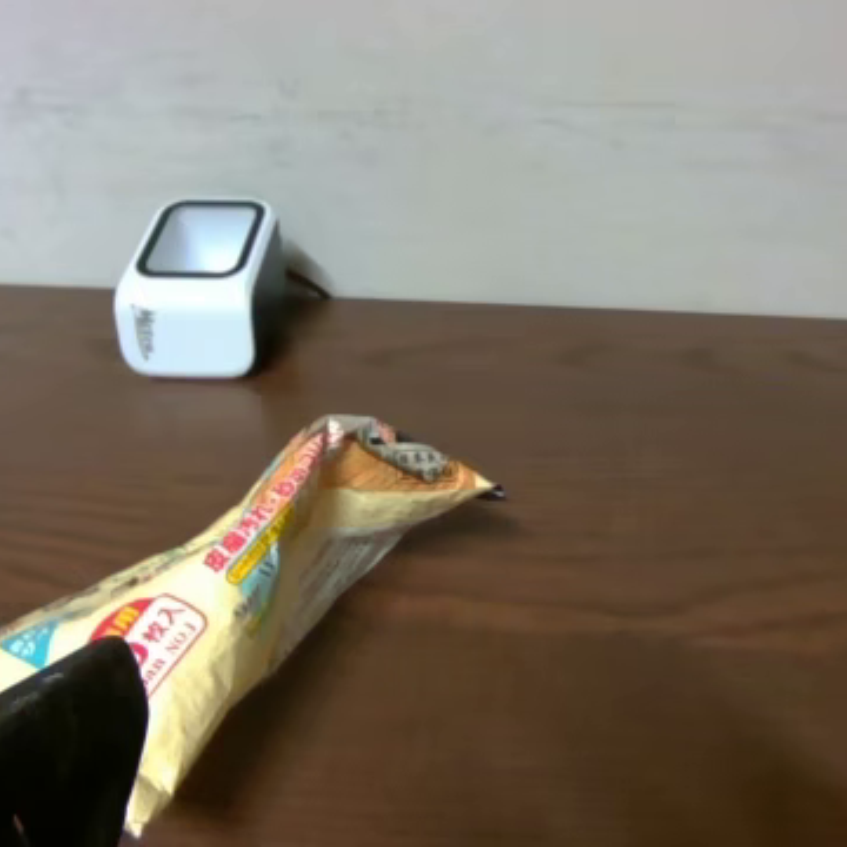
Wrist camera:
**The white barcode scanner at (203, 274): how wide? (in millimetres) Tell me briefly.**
102 millimeters or so.

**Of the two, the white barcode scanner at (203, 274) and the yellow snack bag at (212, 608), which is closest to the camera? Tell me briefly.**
Going with the yellow snack bag.

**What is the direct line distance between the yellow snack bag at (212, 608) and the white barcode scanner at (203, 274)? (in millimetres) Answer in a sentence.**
I get 308 millimeters.

